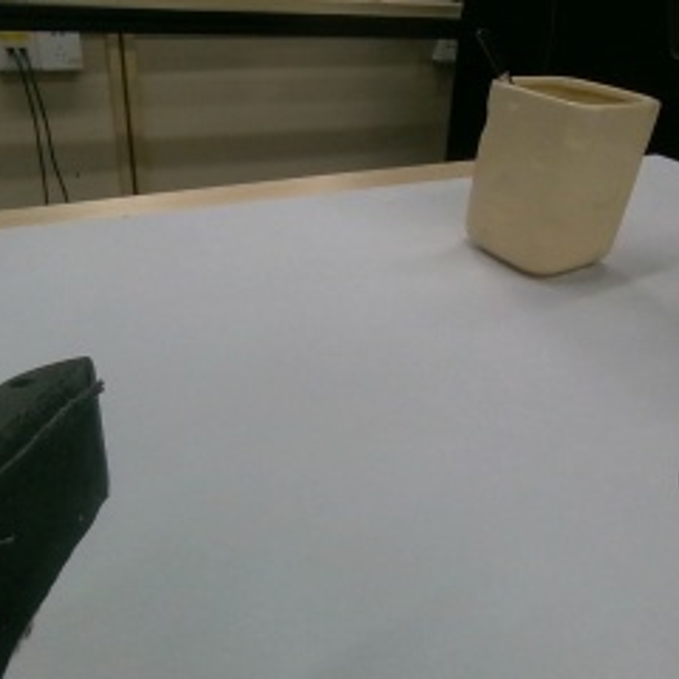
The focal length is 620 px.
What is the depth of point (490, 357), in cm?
31.3
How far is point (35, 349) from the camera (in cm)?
29.0
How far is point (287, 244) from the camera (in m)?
0.412
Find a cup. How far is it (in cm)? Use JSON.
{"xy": [555, 173], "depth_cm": 35.5}
